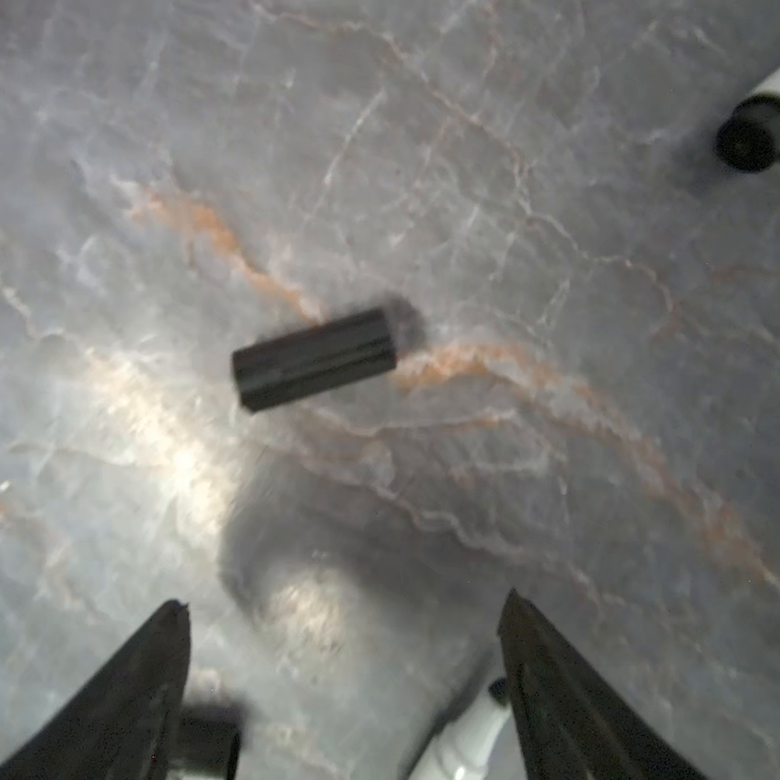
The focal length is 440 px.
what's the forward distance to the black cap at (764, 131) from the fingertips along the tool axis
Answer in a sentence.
The fingertips would come level with the black cap at (764, 131) after a forward move of 3.3 centimeters.
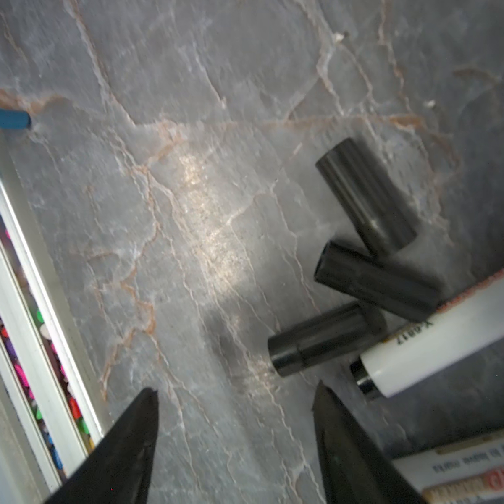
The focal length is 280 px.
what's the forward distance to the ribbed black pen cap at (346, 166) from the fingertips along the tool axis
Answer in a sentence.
The fingertips would come level with the ribbed black pen cap at (346, 166) after a forward move of 2.0 centimeters.
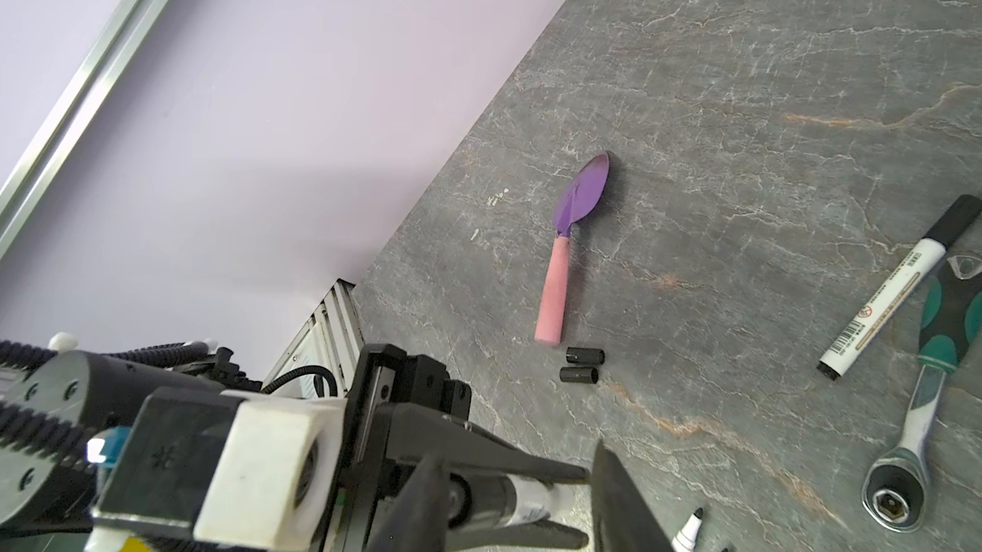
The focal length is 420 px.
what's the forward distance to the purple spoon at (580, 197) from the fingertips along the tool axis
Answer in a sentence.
The fingertips would come level with the purple spoon at (580, 197) after a forward move of 35.2 centimeters.
